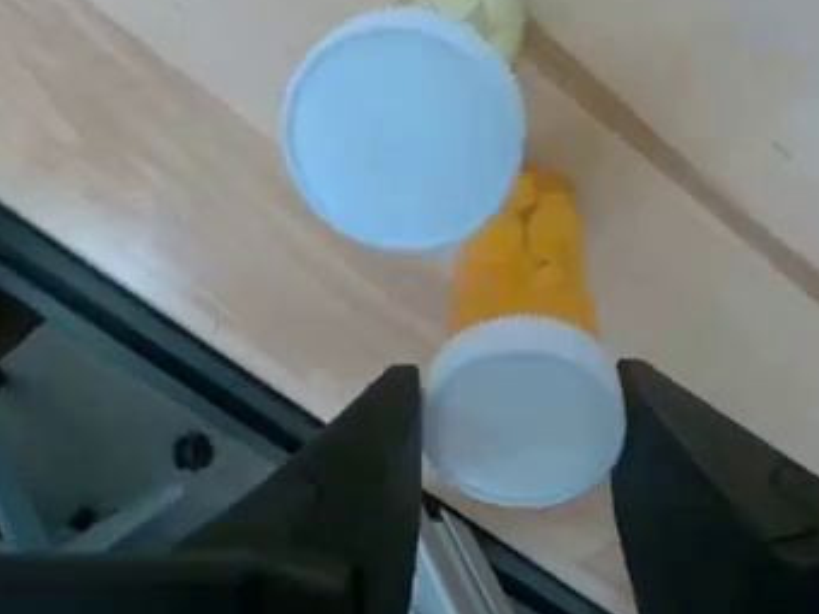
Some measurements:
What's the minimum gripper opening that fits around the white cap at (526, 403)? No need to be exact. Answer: 1 inch.
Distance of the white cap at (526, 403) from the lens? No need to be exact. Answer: 4 inches.
